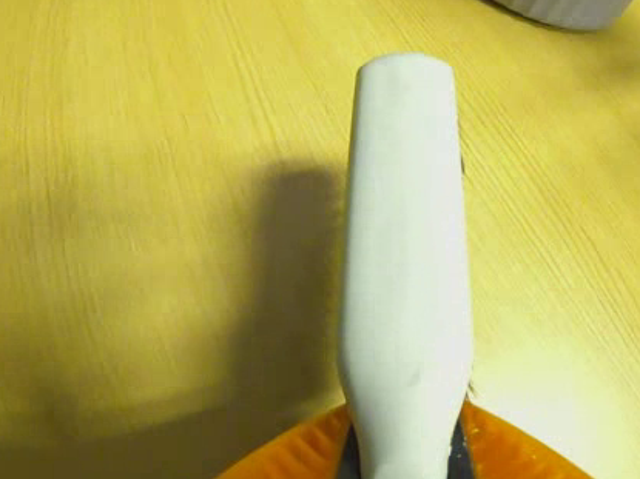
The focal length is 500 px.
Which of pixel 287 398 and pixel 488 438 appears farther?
pixel 287 398

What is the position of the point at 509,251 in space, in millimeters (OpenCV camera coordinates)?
(92, 8, 229)

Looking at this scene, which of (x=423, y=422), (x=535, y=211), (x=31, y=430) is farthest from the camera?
(x=535, y=211)

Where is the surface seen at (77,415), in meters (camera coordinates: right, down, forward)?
(-0.101, 0.083, 0.174)

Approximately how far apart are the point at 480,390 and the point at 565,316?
6.2 cm

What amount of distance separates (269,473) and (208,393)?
0.087 m

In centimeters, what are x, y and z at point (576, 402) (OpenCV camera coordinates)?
(11.4, 9.0, 19.6)

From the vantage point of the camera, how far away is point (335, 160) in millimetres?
240

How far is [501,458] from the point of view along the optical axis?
0.340 feet

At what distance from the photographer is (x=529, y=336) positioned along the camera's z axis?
8.25 inches

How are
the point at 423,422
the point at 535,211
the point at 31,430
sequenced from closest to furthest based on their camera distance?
the point at 423,422 → the point at 31,430 → the point at 535,211

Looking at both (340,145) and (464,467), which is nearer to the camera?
(464,467)

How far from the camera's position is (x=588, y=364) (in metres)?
0.205

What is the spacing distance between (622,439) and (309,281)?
6.86 inches

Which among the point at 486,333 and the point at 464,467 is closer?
the point at 464,467

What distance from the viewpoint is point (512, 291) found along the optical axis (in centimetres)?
21.9

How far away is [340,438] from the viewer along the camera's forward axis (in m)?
0.121

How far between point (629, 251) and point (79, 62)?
339 millimetres

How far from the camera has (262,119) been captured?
24.6 cm

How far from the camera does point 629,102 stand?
0.947 feet

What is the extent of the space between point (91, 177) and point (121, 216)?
29 millimetres

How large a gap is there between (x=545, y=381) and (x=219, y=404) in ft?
0.464

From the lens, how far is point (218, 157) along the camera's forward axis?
9.16 inches
